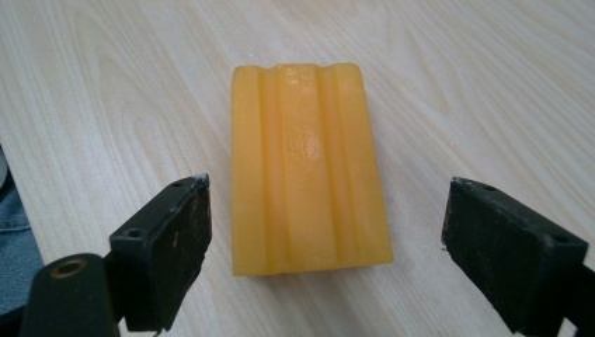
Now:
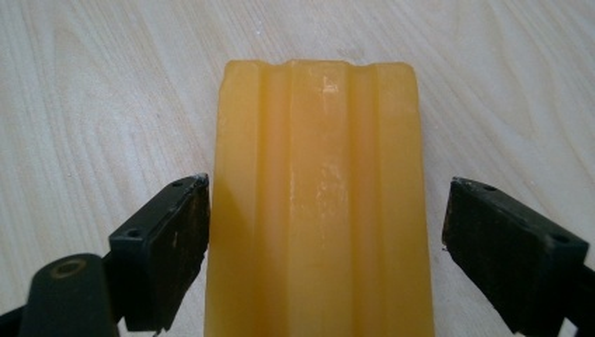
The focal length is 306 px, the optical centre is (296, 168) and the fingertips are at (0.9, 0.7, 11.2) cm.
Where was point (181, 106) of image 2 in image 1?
[200, 110]
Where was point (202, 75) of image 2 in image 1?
[213, 85]
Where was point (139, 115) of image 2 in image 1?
[169, 118]
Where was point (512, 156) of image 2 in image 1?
[437, 127]
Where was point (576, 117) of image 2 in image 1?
[475, 99]
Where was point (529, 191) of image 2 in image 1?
[451, 150]
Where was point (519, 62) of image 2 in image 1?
[434, 66]
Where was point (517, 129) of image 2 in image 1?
[437, 109]
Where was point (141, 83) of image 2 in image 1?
[167, 94]
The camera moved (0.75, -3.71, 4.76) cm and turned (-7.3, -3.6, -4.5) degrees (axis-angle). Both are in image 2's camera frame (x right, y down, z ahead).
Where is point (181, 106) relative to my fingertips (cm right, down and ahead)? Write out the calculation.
Same point in image 1: (200, 110)
Lens distortion: small
Without the rotation = (200, 110) rotated by (7.3, 3.6, 4.5) degrees = (224, 63)
Disparity in x = 224 - 181 = 43 px
Pixels from centre = 224 - 296 = -72 px
Depth = (focal length · move right - pixels from centre · move ahead) / disparity = (306 · 0.75 - (-72) · 4.76) / 43 = (229.5 - (-342.72)) / 43 = 572.22 / 43 = 13.3 cm
Right of the camera = (x - centre x) · depth / focal length = (181 - 296) · 13.3 / 306 = -5.0 cm
Down from the camera = (y - centre y) · depth / focal length = (106 - 168) · 13.3 / 306 = -2.7 cm
From the fingertips = (right, down, depth) - fingertips = (-5.0, -2.7, 13.3) - (0.9, 0.7, 11.2) = (-5.9, -3.4, 2.1) cm
Would the fingertips close on that exact spot? no
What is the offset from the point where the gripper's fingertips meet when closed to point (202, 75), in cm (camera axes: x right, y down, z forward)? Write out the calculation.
Same point in image 1: (213, 85)
Lens distortion: small
Without the rotation = (213, 85) rotated by (7.3, 3.6, 4.5) degrees = (239, 37)
Disparity in y = 37 - 75 = -38 px
Pixels from centre = 37 - 168 = -131 px
Depth = (focal length · move down - pixels from centre · move ahead) / disparity = (306 · (-3.71) - (-131) · 4.76) / (-38) = (-1135.26 - (-623.56)) / (-38) = -511.7 / (-38) = 13.5 cm
Right of the camera = (x - centre x) · depth / focal length = (202 - 296) · 13.5 / 306 = -4.1 cm
Down from the camera = (y - centre y) · depth / focal length = (75 - 168) · 13.5 / 306 = -4.1 cm
From the fingertips = (right, down, depth) - fingertips = (-4.1, -4.1, 13.5) - (0.9, 0.7, 11.2) = (-5.0, -4.8, 2.3) cm
Would the fingertips close on that exact spot? no
